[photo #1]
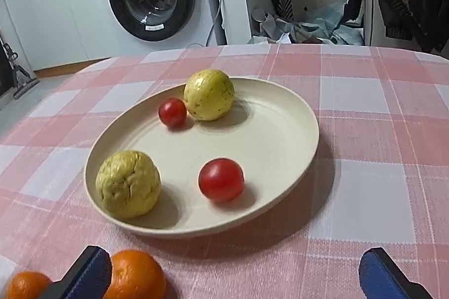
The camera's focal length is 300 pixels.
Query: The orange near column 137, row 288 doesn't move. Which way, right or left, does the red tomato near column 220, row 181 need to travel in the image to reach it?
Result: left
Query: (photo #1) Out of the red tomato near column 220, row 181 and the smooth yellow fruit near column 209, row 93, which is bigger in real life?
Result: the smooth yellow fruit
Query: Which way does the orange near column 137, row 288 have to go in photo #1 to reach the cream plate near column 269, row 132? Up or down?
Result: up
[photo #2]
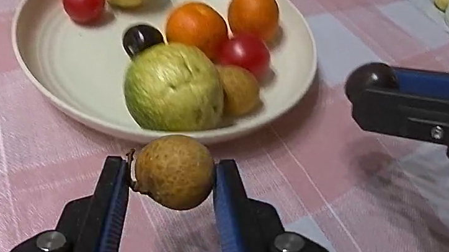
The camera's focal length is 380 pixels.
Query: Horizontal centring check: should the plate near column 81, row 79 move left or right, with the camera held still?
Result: right
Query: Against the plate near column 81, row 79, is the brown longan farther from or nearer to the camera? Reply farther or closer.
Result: closer
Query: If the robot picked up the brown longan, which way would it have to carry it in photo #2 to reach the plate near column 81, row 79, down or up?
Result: up
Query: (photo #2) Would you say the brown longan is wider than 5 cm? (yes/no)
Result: no
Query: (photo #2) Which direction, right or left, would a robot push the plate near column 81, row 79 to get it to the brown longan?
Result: right
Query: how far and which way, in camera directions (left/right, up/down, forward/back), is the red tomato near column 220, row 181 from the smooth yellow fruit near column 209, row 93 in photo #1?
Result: 1.3 cm to the right, 7.5 cm down, 6.6 cm back
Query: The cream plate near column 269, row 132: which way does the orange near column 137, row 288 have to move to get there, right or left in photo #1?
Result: right
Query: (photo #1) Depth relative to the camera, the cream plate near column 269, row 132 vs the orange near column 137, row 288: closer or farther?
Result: farther
